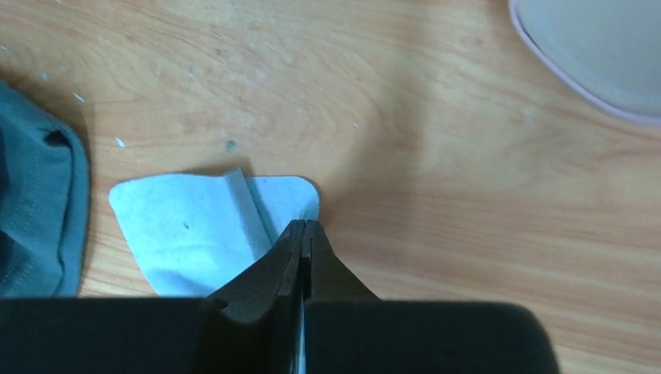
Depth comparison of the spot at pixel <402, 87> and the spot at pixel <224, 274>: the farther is the spot at pixel <224, 274>.
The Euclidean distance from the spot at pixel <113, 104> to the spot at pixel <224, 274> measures 8 cm.
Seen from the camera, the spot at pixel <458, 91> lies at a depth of 12 cm.
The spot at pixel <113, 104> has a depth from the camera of 14 cm.
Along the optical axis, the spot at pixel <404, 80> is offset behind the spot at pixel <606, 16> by 3 cm.
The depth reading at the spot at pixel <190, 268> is 16 cm.
